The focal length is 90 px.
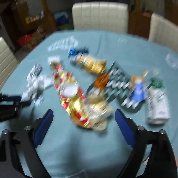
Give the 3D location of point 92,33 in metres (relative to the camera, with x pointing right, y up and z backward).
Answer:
(0.027, 0.330, -0.443)

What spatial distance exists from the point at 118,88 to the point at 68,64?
0.590 ft

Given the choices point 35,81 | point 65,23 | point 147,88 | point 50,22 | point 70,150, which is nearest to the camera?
point 70,150

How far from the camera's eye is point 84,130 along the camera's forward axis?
16.7 centimetres

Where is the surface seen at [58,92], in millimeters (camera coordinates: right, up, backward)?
(-81, -10, -223)

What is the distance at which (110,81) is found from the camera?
0.234 m

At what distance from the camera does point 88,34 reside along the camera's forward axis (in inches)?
17.17

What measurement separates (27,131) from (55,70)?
0.204 meters

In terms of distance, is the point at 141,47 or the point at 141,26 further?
the point at 141,26

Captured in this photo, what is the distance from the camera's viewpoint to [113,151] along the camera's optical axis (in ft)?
0.451

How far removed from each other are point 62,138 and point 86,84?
0.147m

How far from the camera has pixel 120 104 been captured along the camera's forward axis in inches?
7.65

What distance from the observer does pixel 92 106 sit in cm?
16.6

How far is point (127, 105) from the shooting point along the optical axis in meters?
0.192

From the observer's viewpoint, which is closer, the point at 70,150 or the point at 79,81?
the point at 70,150

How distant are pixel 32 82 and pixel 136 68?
325mm

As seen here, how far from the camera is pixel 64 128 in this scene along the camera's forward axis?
17.0cm

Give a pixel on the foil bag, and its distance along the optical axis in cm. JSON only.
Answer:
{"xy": [72, 99], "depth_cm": 19.0}
